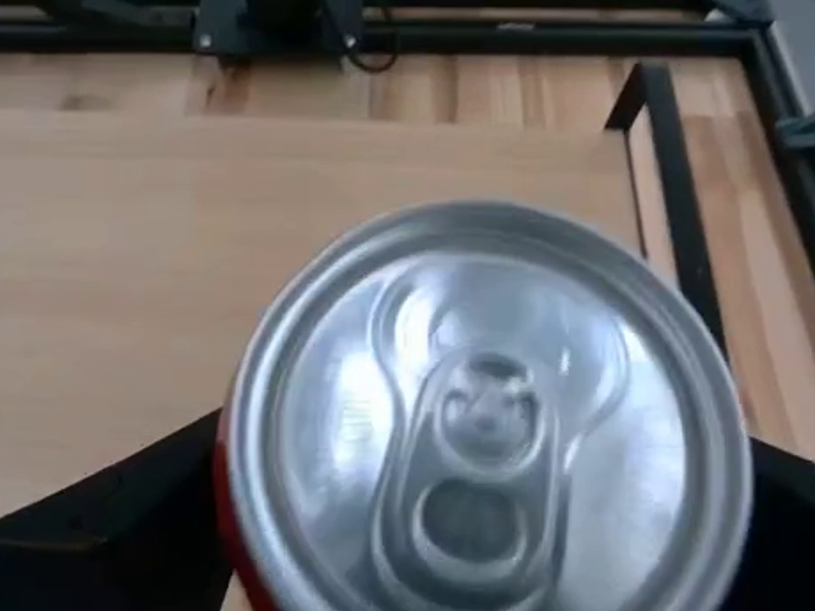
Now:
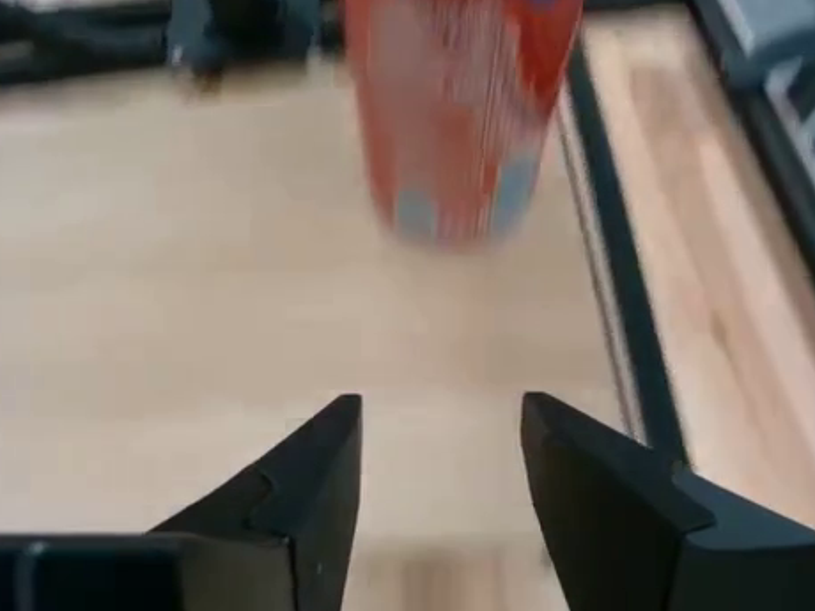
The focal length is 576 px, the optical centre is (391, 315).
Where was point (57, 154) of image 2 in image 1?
[69, 155]
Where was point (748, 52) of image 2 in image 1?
[804, 121]
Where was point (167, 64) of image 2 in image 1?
[193, 49]
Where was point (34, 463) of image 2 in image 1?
hidden
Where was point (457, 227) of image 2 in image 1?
hidden
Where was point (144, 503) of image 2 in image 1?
hidden
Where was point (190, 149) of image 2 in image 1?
[221, 168]
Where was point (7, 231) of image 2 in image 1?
[4, 238]
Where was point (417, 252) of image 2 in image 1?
hidden
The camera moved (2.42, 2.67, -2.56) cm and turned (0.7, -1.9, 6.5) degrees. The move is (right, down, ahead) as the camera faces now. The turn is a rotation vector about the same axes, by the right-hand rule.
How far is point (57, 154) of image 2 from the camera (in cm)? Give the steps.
In image 1: (69, 155)
Lens distortion: small
Corrected for the turn = (69, 155) rotated by (-0.7, 1.9, -6.5) degrees = (79, 201)
Disparity in y = 201 - 154 = 47 px
Pixels from centre = 201 - 315 = -114 px
Depth = (focal length × move down - pixels from centre × move ahead) / disparity = (576 × 2.67 - (-114) × (-2.56)) / 47 = (1537.92 - 291.84) / 47 = 1246.08 / 47 = 26.5 cm
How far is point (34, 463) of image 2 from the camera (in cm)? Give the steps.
In image 1: hidden, so can't triangulate
Estimated depth ≈ 20.2 cm
